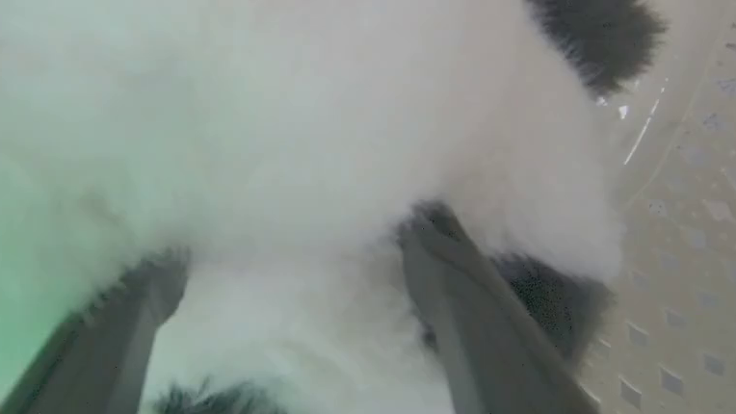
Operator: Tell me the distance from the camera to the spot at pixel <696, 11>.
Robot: 15.6 centimeters
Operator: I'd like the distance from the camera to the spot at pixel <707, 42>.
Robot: 15.8 centimeters
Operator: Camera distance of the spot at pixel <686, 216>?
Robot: 17.0 centimeters
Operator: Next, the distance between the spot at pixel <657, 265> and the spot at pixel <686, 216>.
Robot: 1.9 centimeters
